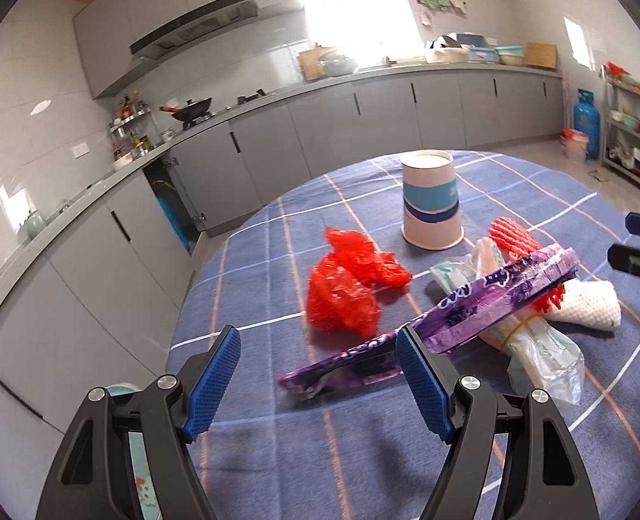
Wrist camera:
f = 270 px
Q1. Distance, the point at [257, 118] to the point at [430, 394]? (in centimeters) Digits only.
A1. 173.8

Q2. How far back from the lens is the point at [257, 118]? (in centimeters) Digits only.
A2. 147.3

Q3. Can you tell how much farther the camera is from the point at [368, 230] than from the point at [431, 373]? (in centimeters) Digits only.
A3. 23.6

Q4. Is the point at [332, 76] farther from the camera than the point at [430, 394], or is it the other way around?
A4. point at [332, 76]

